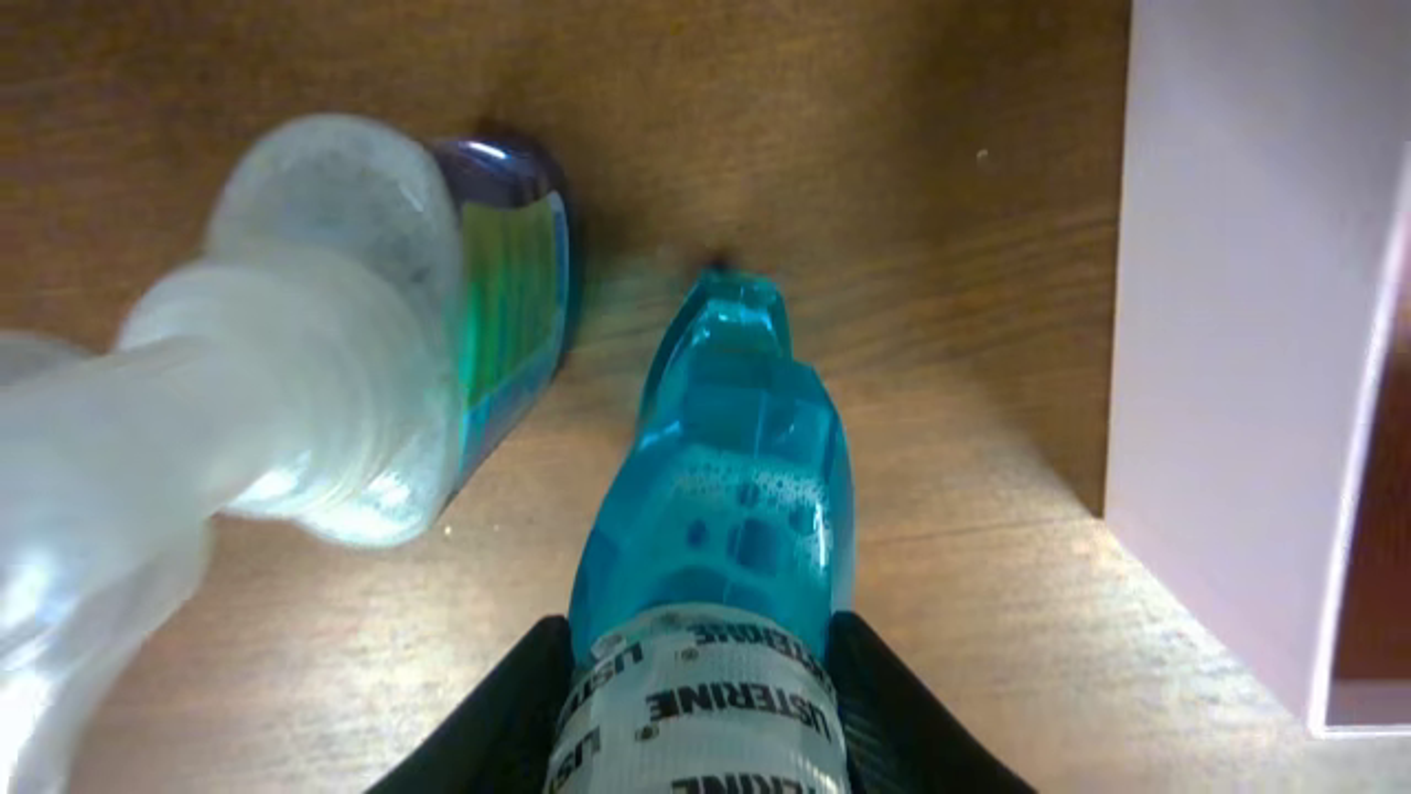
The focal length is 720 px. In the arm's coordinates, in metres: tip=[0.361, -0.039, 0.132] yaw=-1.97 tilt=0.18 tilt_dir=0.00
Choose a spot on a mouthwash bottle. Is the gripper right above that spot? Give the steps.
Mouthwash bottle: at (717, 508)
Spot straight below the gripper: (735, 378)
Gap right in the image ≈ 0.002 m
Gap up in the image ≈ 0.017 m (measured parallel to the ground, though from here the point appears below the landing spot)
Image right, in the arm's axes = (cos(yaw), sin(yaw)) = (cos(-1.97), sin(-1.97)) = (-0.389, -0.921)
Image up, in the arm's axes = (-sin(yaw), cos(yaw)) = (0.921, -0.389)
Move = gap right * image right + gap up * image up = 0.002 * (-0.389, -0.921) + 0.017 * (0.921, -0.389) = (0.015, -0.008) m
New position = tip + move = (0.361, -0.039) + (0.015, -0.008) = (0.376, -0.047) m
Distance to move = sqrt(0.015^2 + (-0.008)^2) = 0.017 m
Lined up (within 0.02 m)? 0.017 < 0.02, so yes
